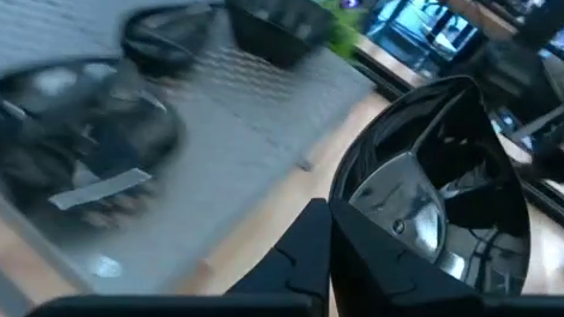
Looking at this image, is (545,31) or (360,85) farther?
(545,31)

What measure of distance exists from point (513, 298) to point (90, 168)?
0.185m

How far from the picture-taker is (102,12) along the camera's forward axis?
0.896ft

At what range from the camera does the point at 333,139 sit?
0.530 meters

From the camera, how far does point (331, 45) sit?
43.6 cm

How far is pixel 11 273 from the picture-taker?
0.886 ft

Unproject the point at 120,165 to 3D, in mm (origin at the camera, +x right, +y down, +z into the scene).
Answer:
(-78, 3, 191)

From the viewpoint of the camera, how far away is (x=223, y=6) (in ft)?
0.988

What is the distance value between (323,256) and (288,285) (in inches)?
0.48

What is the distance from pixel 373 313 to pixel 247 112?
0.217 m

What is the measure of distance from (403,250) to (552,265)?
0.614 meters

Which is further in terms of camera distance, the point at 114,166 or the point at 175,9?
the point at 175,9

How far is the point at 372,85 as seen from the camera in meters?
0.386

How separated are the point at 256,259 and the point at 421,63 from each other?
2586mm

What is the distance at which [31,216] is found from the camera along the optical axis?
16.3 centimetres

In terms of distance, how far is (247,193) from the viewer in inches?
8.68

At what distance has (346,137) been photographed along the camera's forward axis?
54.7 centimetres

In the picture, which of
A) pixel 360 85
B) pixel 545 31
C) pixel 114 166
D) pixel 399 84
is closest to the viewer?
pixel 114 166

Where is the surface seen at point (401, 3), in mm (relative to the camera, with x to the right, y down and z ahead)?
(882, -1148, 2811)

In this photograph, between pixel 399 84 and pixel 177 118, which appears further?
pixel 399 84

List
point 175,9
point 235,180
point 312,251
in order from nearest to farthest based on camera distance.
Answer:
1. point 312,251
2. point 235,180
3. point 175,9

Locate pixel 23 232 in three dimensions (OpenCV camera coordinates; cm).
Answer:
(-10.6, 3.0, 16.1)

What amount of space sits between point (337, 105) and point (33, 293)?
0.264 meters
